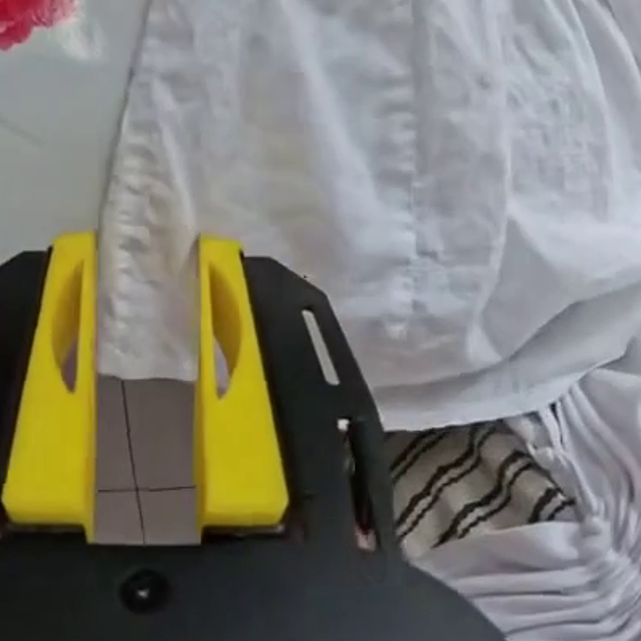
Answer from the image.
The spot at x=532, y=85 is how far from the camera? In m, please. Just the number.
0.232
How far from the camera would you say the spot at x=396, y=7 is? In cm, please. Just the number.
19.9
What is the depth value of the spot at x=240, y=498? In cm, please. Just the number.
6.8
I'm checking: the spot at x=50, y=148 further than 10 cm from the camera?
Yes.
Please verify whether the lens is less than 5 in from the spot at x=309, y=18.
No.
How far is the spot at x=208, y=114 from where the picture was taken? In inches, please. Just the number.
7.3
